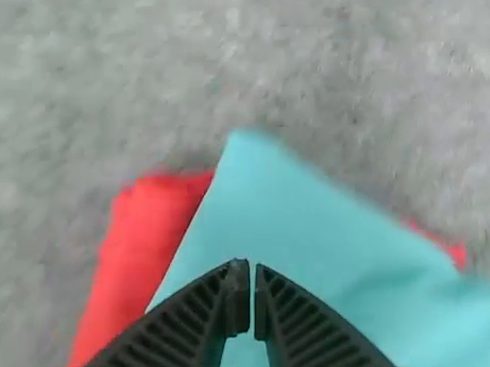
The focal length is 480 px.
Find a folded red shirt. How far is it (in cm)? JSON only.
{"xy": [135, 260], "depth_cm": 16.2}
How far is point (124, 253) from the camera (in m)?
0.162
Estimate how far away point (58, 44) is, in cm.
17.8
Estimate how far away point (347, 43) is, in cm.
22.5
